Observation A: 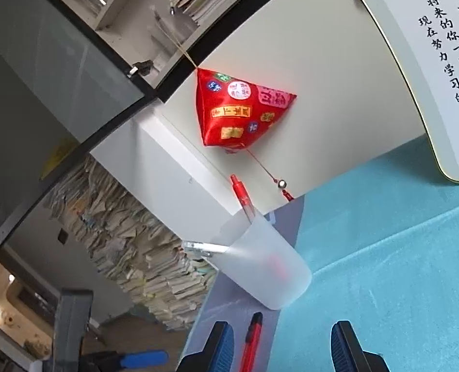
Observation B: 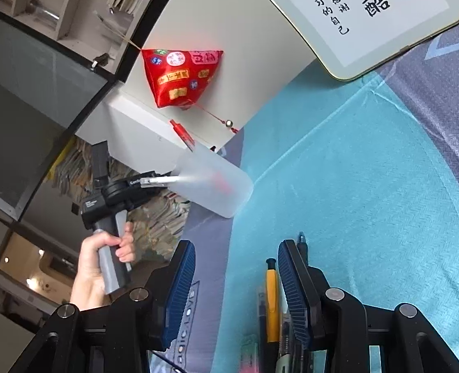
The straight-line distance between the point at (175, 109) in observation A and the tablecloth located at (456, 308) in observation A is 70.5 centimetres.
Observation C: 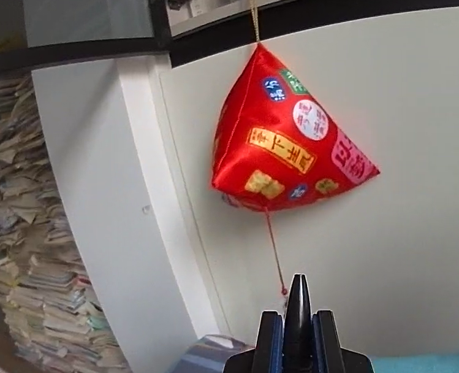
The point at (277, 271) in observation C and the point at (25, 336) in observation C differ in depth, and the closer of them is the point at (277, 271) in observation C.
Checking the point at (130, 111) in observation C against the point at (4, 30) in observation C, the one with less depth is the point at (4, 30) in observation C.
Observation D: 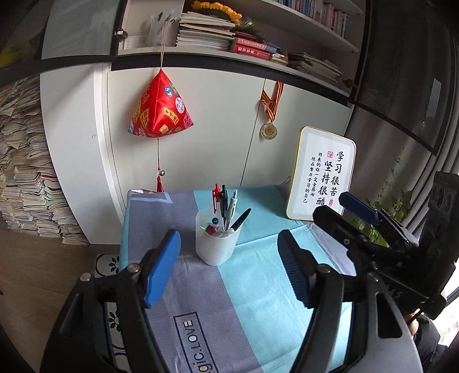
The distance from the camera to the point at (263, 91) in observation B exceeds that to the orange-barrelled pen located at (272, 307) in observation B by 46.2 centimetres.
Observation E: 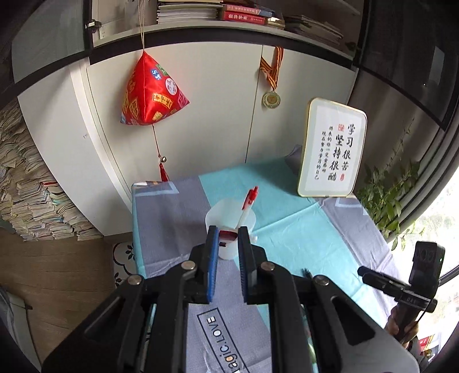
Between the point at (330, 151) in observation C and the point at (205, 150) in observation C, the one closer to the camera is the point at (330, 151) in observation C.
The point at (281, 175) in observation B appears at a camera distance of 29.1 centimetres.
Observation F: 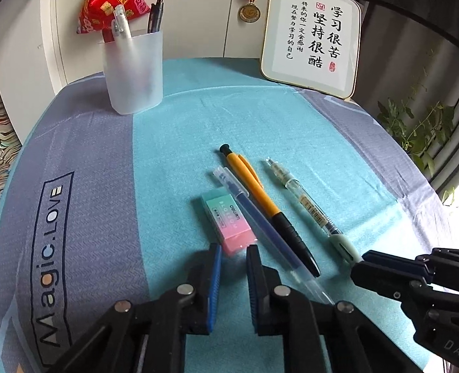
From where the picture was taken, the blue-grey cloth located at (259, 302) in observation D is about 26.0 centimetres away.
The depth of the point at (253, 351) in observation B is 17.2 centimetres.
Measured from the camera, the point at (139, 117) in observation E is 31.6 centimetres away.
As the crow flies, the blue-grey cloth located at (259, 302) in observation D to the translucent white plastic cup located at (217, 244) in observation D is 13.3 centimetres.
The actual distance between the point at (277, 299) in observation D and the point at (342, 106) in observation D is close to 84.5 centimetres.
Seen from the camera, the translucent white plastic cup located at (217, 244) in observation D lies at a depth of 26.5 centimetres.
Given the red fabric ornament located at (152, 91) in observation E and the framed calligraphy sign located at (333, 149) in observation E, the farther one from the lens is the framed calligraphy sign.
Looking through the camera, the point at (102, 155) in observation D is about 47.4 centimetres away.
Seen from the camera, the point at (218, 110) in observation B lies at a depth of 72.2 centimetres.
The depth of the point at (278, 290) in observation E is 6.2 centimetres.
